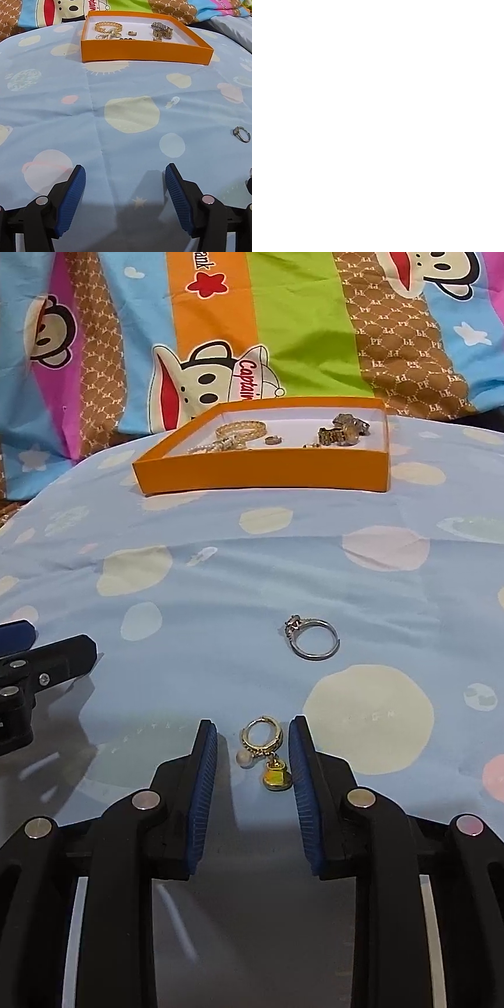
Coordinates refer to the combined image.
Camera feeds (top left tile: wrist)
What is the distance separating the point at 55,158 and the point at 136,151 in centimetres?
6.8

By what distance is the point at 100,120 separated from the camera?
15.9 cm

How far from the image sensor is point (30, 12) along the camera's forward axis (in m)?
0.344

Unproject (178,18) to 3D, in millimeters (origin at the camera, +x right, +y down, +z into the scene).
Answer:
(168, -340, 445)

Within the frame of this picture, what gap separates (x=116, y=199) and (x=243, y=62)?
0.368 metres

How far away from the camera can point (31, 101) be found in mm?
170

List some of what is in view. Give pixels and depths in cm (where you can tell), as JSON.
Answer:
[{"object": "ring", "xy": [241, 134]}, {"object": "orange box", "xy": [146, 53], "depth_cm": 22.4}, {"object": "gold bracelet", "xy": [109, 26]}]

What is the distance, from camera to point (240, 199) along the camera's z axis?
0.113m

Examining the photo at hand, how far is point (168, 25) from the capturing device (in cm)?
36.5

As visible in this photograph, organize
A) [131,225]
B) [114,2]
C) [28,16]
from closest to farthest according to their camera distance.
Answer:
[131,225] < [28,16] < [114,2]

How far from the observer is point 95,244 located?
9.2cm

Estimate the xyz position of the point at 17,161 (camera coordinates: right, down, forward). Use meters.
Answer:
(-0.094, 0.031, 0.125)

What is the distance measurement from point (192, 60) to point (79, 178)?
9.24 inches

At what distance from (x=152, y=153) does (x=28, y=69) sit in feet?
0.685

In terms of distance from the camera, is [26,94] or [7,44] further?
[7,44]

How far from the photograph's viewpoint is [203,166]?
0.440 feet

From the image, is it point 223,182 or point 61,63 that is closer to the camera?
point 223,182

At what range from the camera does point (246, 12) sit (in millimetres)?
579
